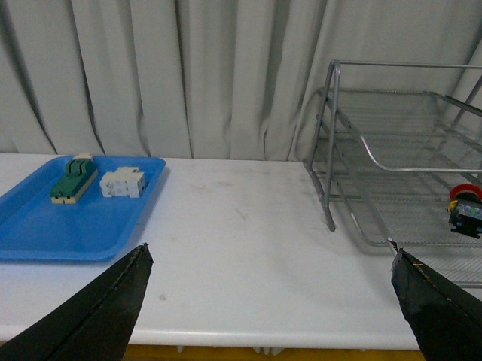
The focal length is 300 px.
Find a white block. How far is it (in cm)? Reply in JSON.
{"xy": [121, 182], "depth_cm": 56.6}
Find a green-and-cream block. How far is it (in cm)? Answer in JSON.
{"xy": [73, 178], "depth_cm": 58.2}
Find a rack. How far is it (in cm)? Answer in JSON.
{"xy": [331, 150], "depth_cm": 51.4}
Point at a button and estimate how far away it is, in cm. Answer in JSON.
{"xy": [465, 207], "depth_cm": 36.5}
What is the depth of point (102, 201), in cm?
57.2
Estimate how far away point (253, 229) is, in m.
0.522
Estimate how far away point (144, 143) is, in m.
0.715
